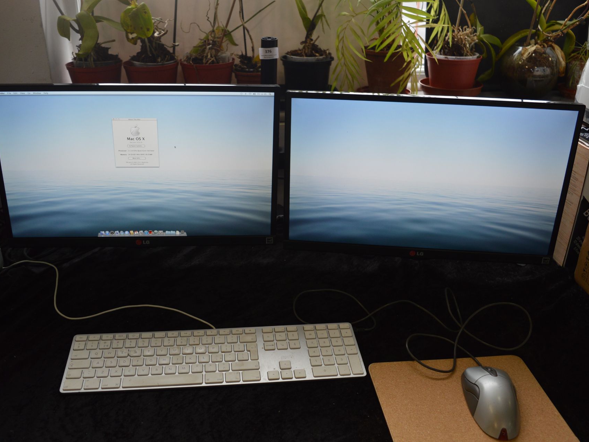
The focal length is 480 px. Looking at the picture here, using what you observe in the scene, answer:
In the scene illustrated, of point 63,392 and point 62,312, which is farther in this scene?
point 62,312

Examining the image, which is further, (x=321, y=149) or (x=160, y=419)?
(x=321, y=149)

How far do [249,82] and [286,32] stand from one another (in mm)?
251

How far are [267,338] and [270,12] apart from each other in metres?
0.98

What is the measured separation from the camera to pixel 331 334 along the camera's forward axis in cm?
87

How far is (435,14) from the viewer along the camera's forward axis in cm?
131

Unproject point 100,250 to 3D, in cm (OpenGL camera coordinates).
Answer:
(-46, -7, -113)

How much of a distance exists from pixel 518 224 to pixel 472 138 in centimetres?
19

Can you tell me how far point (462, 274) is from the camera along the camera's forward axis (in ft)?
3.58

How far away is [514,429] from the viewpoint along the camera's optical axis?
704 mm

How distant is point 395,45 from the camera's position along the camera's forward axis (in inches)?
42.4

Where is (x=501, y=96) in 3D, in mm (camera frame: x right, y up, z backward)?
(609, 366, -1429)

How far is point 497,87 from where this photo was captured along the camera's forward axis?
1.50 m

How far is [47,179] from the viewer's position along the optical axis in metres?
0.89

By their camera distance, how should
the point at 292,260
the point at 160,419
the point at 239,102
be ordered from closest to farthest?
the point at 160,419 < the point at 239,102 < the point at 292,260

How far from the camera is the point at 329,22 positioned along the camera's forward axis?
4.63 ft

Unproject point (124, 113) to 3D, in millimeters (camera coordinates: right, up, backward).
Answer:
(-312, 198, -869)

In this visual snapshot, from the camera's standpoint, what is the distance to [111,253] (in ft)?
3.68

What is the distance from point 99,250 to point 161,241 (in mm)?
270

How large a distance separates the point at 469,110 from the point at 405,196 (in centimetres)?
19

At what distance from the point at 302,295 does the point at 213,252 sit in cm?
27

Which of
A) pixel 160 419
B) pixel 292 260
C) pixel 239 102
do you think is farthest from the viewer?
pixel 292 260

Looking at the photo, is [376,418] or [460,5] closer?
[376,418]
